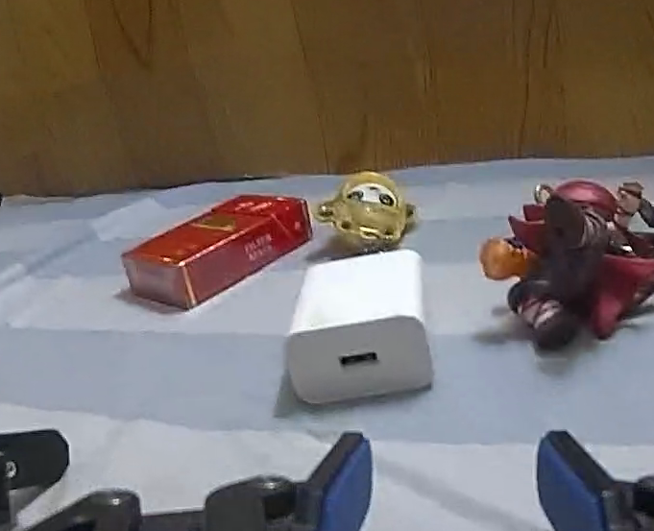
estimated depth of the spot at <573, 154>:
17.9in
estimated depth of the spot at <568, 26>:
16.8in
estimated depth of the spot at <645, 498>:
3.4in
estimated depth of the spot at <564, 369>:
8.8in
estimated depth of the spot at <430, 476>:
7.7in
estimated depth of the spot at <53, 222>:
21.9in
